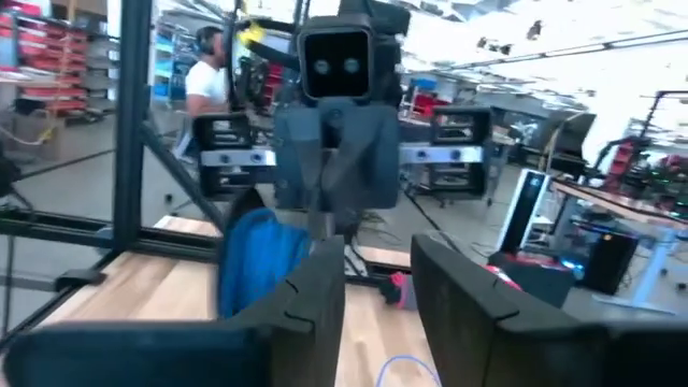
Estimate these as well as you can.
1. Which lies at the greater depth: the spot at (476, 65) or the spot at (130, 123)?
The spot at (476, 65)
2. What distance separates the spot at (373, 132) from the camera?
7.4in
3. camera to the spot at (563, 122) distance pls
145.2in
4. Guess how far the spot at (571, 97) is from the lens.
175.4in
